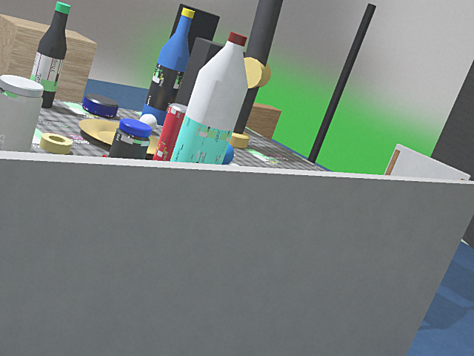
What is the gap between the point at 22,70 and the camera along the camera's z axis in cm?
288.6

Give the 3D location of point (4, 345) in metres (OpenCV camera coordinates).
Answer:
(-0.253, 0.182, 0.661)

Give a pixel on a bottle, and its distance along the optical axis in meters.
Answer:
[214, 106], 1.007 meters

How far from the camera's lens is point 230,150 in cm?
139.2

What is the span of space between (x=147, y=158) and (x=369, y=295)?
547mm

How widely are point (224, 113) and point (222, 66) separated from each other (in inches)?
3.02

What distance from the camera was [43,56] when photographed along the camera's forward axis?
133.2 cm

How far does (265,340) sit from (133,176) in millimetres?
491

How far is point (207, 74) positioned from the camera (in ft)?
3.30

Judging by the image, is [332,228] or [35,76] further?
[35,76]

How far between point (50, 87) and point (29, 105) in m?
0.42

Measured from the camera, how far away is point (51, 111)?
4.475 ft

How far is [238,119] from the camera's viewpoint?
163.3 cm

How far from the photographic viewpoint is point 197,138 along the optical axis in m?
1.02

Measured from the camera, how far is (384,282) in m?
1.29

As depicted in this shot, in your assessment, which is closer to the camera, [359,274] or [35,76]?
[359,274]

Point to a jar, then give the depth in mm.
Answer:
(18, 112), 957 mm

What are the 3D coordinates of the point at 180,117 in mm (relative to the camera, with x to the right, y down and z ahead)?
(-111, -118, 1188)

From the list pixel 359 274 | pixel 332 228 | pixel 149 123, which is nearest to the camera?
pixel 332 228
